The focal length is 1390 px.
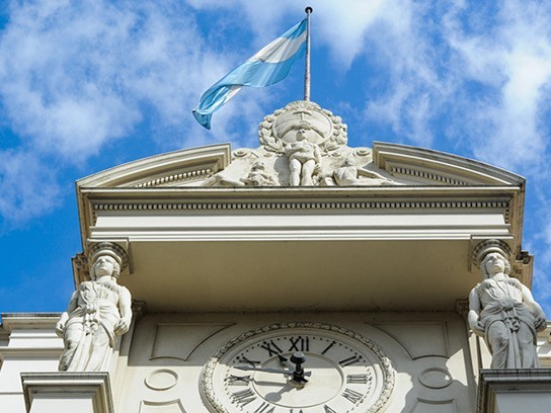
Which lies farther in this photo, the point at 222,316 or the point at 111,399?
the point at 222,316

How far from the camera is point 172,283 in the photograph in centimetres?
1791

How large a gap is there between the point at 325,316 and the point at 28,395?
15.2ft

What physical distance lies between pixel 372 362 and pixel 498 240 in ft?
7.20

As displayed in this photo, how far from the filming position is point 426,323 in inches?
701

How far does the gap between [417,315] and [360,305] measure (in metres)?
0.76

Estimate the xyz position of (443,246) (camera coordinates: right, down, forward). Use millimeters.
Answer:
(2119, 506, 17548)

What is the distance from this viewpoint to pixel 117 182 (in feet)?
60.4

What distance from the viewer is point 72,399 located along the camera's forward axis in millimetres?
14714

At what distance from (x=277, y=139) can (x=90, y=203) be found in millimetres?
3061

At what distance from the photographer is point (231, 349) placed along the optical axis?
1740 cm

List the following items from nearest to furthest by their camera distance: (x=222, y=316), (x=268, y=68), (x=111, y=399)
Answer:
(x=111, y=399) → (x=222, y=316) → (x=268, y=68)

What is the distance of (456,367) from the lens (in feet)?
55.7

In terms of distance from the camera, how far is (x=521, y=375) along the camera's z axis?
574 inches

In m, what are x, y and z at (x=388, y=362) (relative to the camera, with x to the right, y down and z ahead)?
(1.38, 1.92, 17.03)

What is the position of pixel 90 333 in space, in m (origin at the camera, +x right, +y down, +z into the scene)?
(-2.08, 1.43, 15.71)

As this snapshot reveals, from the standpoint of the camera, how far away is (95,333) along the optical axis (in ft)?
51.6

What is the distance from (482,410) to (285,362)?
306 cm

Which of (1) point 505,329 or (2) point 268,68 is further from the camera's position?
(2) point 268,68

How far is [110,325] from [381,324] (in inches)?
147

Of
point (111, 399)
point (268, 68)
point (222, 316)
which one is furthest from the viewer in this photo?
point (268, 68)

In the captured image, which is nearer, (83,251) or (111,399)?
(111,399)

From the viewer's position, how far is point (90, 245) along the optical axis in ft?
57.5
